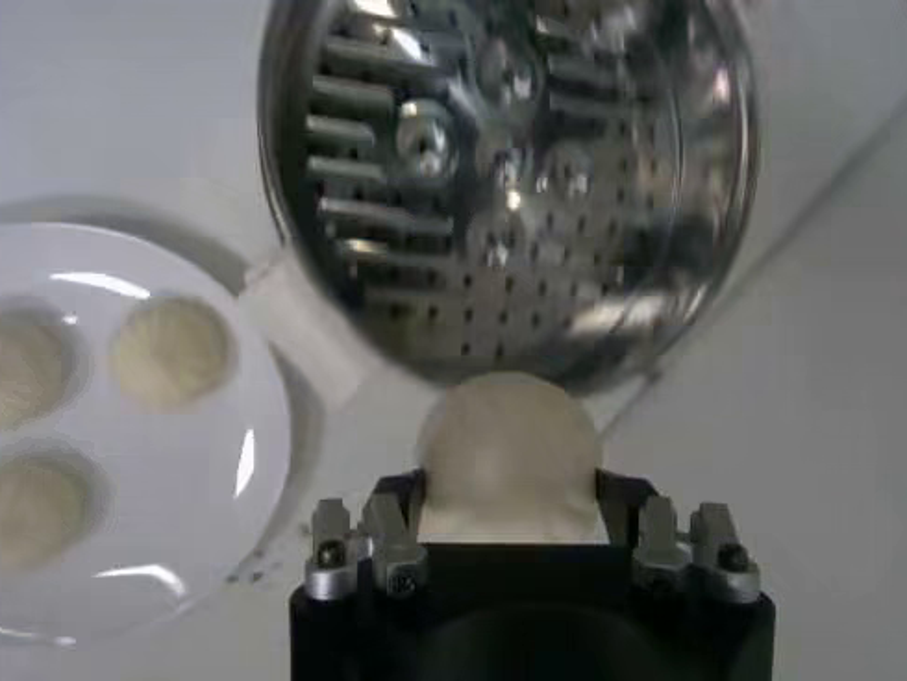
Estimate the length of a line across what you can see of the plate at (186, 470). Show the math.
True span ~ 31.9 cm
Edges: (86, 228), (86, 639)
Apparent span = 639 - 228 = 411 px
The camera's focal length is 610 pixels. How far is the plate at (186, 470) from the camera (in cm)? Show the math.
Distance = focal length * true span / apparent span = 610 * 31.9 / 411 = 47.3 cm
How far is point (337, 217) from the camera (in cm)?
37.5
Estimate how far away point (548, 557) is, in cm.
15.9
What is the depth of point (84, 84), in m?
0.439
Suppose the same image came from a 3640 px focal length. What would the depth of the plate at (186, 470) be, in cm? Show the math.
Distance = focal length * true span / apparent span = 3640 * 31.9 / 411 = 282.5 cm
